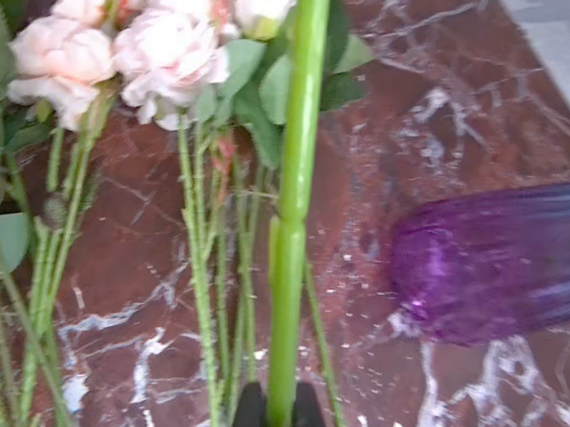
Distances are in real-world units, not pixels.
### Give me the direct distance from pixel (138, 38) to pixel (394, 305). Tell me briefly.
Straight-line distance, pixel (138, 38) to pixel (394, 305): 271 mm.

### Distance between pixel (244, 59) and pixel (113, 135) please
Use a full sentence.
In the real scene, pixel (244, 59) and pixel (113, 135) are separated by 109 mm, point to point.

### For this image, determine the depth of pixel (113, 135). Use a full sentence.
From the lens, pixel (113, 135) is about 325 mm away.

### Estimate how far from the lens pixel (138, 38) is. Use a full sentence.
The z-distance from the camera to pixel (138, 38) is 264 mm.

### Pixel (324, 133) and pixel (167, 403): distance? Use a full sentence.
The Euclidean distance from pixel (324, 133) to pixel (167, 403) measures 225 mm.

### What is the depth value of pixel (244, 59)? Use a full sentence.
Pixel (244, 59) sits 305 mm from the camera.

